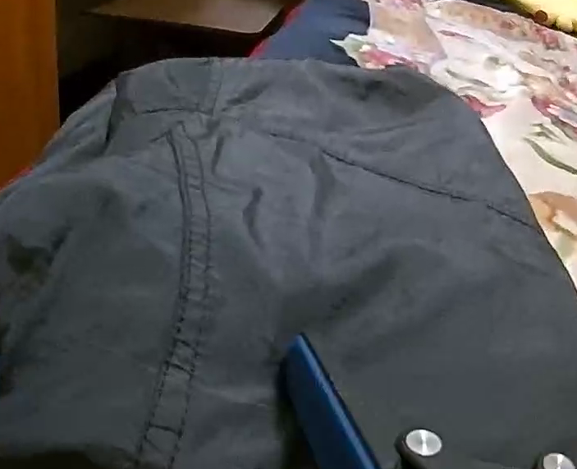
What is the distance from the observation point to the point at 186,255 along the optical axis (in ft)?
0.417

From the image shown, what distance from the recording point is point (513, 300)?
0.166 metres

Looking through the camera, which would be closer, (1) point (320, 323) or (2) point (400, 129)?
(1) point (320, 323)

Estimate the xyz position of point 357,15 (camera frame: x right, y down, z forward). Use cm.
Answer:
(16.7, -45.0, 100.1)

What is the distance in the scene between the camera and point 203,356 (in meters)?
0.110

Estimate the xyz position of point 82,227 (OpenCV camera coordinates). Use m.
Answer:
(-0.053, -0.002, 0.125)

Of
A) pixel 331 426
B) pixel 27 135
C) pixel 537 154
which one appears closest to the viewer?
pixel 331 426

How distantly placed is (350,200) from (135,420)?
11.4cm

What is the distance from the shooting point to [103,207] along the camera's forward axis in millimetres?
130

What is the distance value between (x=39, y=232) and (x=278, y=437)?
0.258 ft

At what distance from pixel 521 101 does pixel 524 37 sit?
0.785m

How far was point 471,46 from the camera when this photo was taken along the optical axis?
96.8 centimetres

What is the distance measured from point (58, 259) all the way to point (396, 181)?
141 millimetres

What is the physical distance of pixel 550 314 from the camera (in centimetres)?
16.7

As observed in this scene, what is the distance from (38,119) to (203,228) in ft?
2.869

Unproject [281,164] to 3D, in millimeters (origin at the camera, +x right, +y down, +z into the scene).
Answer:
(-2, -25, 186)

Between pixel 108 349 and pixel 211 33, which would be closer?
pixel 108 349

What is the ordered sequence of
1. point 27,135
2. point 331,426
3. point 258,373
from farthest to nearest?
point 27,135
point 258,373
point 331,426

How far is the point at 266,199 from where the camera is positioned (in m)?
0.163

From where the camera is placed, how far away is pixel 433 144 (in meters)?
0.259

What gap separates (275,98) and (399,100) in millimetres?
85

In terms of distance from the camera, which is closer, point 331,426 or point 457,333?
point 331,426

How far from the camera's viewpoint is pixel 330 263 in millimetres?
149
